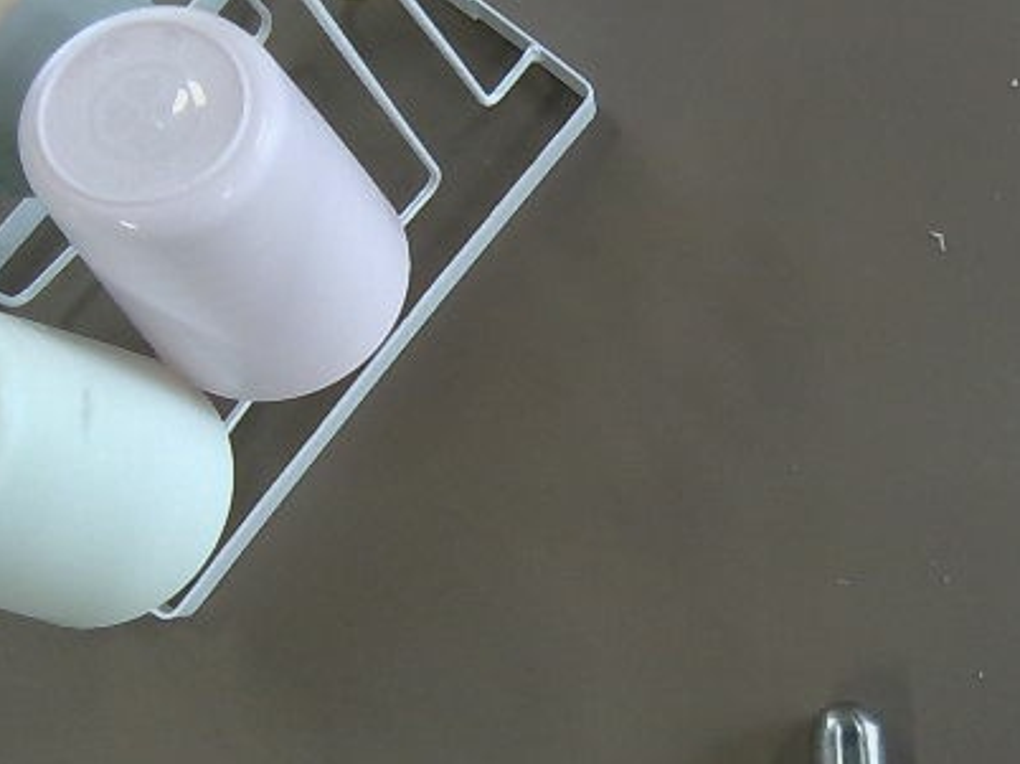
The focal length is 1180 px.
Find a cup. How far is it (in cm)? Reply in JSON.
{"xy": [183, 163], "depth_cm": 24.7}
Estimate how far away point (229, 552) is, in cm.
39.2
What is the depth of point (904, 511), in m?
0.40
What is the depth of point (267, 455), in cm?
40.2
